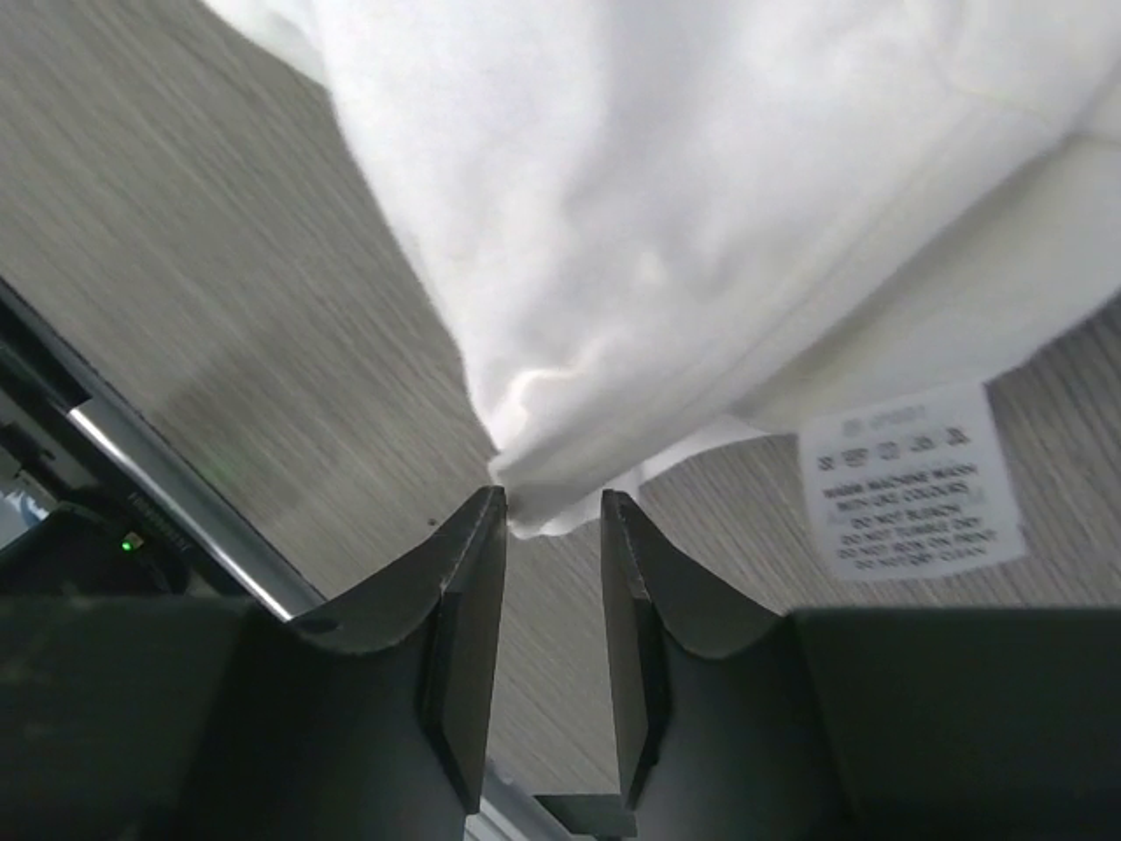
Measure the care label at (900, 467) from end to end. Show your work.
Actual size ≈ 2.8 cm
Opposite edges: (884, 405), (930, 577)
Apparent size = √((930 − 884)² + (577 − 405)²) = 178 px
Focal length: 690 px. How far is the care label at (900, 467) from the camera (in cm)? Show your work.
Depth = focal length × actual size ÷ apparent size = 690 × 2.8 ÷ 178 = 10.9 cm
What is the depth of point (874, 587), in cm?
17.6
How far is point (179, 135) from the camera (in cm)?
17.8
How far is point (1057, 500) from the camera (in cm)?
14.4
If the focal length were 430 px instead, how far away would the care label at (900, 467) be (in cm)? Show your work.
Depth = focal length × actual size ÷ apparent size = 430 × 2.8 ÷ 178 = 6.8 cm
